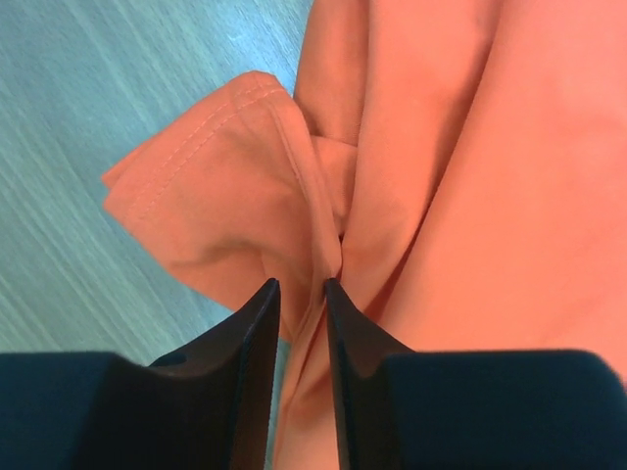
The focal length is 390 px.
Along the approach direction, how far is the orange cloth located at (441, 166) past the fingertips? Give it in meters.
0.020
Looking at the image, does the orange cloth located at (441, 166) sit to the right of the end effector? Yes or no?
yes
